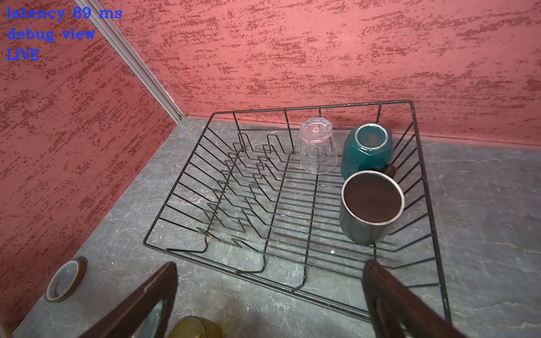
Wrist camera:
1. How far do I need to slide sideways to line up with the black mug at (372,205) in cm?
right: 15.0 centimeters
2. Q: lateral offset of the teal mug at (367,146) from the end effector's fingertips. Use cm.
right: 16.0 centimeters
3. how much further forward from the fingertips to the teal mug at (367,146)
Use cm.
21.4 centimeters
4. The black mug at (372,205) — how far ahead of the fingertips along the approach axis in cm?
15.0 centimeters
